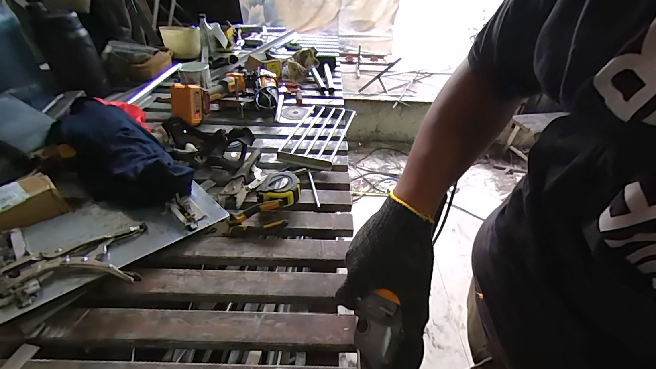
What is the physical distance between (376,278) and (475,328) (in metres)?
0.296

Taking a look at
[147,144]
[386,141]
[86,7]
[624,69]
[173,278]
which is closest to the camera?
[624,69]

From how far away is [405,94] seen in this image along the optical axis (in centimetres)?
235.7

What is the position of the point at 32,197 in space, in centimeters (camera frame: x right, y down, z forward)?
(-53.9, 2.3, 55.5)

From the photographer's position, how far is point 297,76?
122.8 cm

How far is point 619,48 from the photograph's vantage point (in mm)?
190

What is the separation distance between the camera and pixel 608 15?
0.196m

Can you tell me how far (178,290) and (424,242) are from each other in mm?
404

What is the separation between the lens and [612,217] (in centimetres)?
22.0

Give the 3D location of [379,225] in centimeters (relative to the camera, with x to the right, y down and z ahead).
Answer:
(6.4, 5.1, 37.7)

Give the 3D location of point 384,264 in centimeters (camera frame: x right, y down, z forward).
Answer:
(6.6, 9.3, 35.3)

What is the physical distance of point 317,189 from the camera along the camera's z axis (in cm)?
72.1

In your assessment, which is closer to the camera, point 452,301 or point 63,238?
point 63,238

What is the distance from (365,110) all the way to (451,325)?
1.558 m

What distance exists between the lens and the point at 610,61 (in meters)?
0.195

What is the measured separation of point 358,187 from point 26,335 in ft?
5.841

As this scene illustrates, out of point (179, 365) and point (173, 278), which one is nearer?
point (179, 365)

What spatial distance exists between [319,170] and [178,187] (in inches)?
12.85

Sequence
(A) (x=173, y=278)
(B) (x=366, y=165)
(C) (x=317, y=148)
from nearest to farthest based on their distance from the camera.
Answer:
(A) (x=173, y=278) < (C) (x=317, y=148) < (B) (x=366, y=165)

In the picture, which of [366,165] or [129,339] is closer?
[129,339]

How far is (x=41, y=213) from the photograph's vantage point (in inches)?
22.26

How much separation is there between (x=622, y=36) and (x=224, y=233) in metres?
0.593

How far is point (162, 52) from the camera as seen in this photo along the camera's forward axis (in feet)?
3.849
